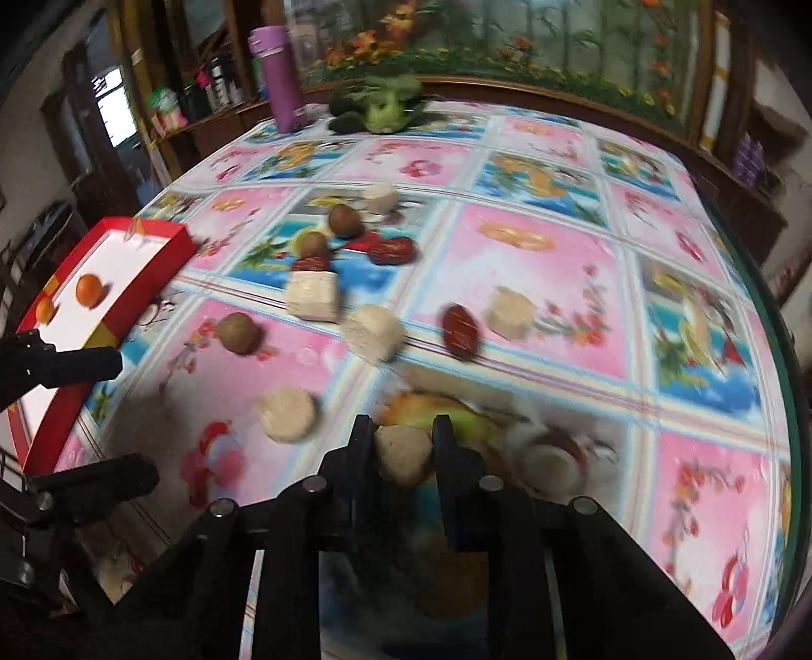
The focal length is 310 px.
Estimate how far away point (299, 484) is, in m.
0.08
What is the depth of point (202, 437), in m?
0.13
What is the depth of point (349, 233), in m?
0.20
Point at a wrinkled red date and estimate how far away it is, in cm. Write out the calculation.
Location: (399, 251)
Edges: (368, 257), (415, 247)
Apparent size = √((415 − 368)² + (257 − 247)²) = 48 px
Actual size ≈ 2.9 cm
Distance from the camera = focal length × actual size / apparent size = 310 × 2.9 / 48 = 18.7 cm
